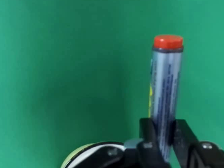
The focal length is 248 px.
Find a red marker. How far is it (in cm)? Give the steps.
Position in the image: (167, 76)
Endpoints: (149, 95), (176, 99)
Apparent size = √((176 − 149)² + (99 − 95)²) = 27 px
True size ≈ 1.7 cm
Distance = focal length × true size ÷ apparent size = 248 × 1.7 ÷ 27 = 15.6 cm
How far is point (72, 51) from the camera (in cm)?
30.6
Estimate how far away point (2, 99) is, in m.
0.28
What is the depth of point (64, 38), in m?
0.30
